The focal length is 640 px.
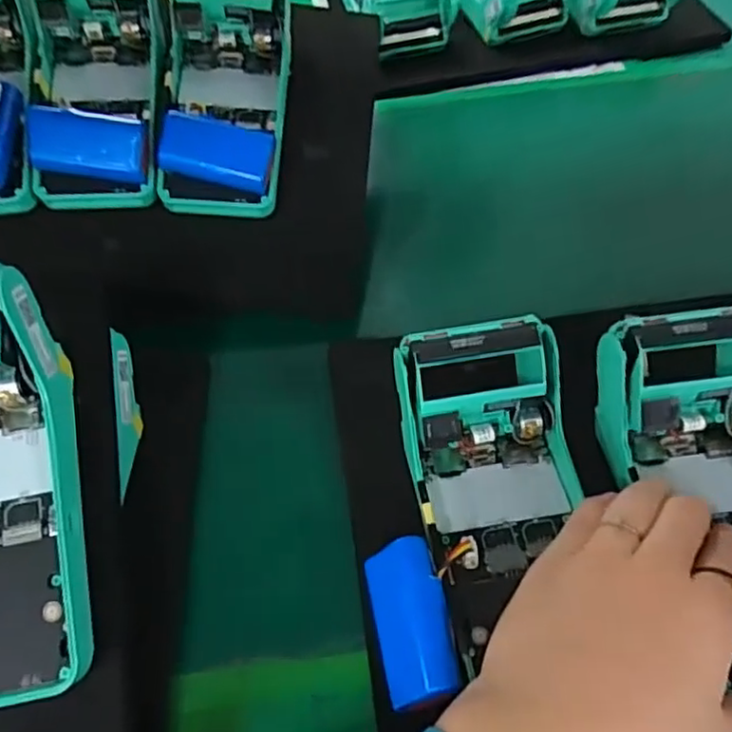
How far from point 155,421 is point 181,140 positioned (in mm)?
170

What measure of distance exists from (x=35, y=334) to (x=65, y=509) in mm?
74

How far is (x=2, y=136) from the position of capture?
1.286 ft

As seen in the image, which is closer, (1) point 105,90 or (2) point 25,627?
(2) point 25,627

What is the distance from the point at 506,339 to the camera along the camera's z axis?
0.31 m

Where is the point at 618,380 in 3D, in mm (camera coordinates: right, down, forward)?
(122, 8, 312)

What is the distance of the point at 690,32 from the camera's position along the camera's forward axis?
623 mm

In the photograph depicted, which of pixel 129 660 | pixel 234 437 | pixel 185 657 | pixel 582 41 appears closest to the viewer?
pixel 129 660

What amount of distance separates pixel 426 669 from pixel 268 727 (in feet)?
0.26

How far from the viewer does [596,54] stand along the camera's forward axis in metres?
0.61

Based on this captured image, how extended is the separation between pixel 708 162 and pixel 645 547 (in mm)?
491

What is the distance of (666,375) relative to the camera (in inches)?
14.20

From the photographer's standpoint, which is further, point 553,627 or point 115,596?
point 115,596

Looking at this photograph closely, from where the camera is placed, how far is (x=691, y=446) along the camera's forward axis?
32.6 cm

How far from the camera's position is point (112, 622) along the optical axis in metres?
0.27

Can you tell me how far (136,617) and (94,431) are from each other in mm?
87

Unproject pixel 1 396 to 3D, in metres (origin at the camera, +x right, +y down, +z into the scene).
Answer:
(-0.149, 0.013, 0.259)

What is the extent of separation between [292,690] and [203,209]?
0.29 metres

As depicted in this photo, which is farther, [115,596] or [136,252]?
[136,252]

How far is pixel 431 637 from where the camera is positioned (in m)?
0.25

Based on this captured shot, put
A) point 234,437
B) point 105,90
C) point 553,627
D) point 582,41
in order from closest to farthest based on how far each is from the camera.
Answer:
point 553,627 → point 234,437 → point 105,90 → point 582,41

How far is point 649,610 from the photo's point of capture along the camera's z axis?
0.762 feet

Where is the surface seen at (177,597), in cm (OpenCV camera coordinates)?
(-9.2, 11.3, 29.8)
